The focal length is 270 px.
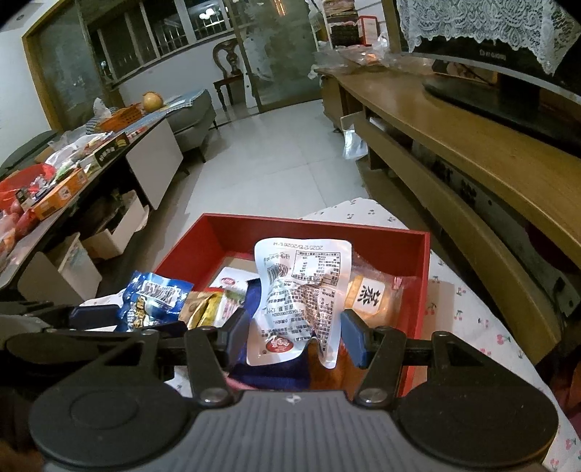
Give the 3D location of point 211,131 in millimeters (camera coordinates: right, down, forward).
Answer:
(-752, -1101, 2219)

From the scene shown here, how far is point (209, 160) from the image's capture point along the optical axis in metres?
1.593

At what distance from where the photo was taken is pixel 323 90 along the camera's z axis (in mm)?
1248

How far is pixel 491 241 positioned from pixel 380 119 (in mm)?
449

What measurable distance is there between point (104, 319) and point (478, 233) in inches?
15.43

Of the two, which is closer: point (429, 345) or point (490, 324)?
point (429, 345)

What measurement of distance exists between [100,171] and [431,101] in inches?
35.79

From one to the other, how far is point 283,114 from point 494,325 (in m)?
2.207

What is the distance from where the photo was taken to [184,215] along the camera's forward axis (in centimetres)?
112.6

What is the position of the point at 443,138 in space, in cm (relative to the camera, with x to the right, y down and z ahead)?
(19.0, -14.6, 28.6)

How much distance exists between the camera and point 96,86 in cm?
183.2

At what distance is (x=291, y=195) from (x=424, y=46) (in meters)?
0.723

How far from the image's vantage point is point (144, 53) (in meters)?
2.637

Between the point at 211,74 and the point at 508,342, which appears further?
the point at 211,74

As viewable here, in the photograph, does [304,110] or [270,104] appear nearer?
[304,110]

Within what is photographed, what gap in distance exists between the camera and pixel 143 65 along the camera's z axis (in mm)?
2701

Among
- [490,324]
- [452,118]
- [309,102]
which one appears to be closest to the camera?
[490,324]

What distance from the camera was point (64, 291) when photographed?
0.452m

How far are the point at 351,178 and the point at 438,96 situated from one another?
599 millimetres

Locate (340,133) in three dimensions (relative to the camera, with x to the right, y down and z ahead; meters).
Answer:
(0.264, -0.682, 1.435)

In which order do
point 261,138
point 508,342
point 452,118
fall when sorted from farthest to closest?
point 261,138 > point 452,118 > point 508,342

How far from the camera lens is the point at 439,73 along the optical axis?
64.5 cm

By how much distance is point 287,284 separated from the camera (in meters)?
0.149
